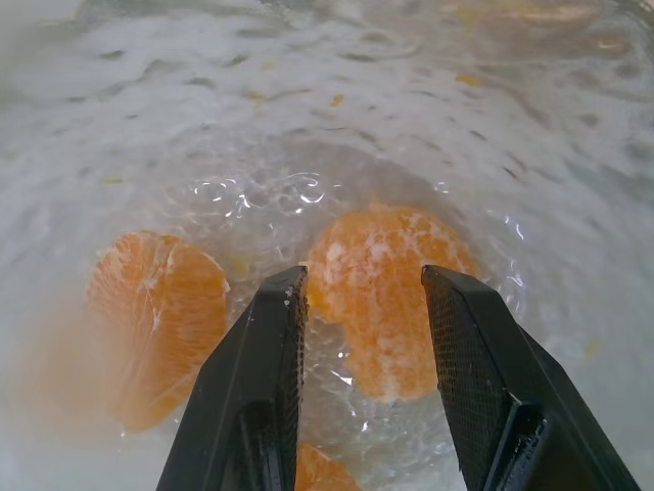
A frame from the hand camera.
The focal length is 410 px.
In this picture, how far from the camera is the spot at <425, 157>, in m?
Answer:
0.125 m
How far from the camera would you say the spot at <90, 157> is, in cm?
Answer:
12.8 cm
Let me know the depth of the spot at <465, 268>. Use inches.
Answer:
5.0 in
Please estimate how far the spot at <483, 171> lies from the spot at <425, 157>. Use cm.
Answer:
1.8 cm
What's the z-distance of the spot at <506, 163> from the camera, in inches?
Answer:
4.8 in
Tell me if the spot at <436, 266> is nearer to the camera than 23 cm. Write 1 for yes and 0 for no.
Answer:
1
